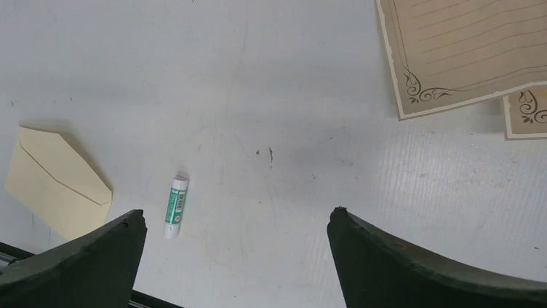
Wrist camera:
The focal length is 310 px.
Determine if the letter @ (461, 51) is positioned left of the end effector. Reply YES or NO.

NO.

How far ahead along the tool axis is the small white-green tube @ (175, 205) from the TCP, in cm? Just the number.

14.9

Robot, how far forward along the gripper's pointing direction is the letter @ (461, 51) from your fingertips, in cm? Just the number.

18.2

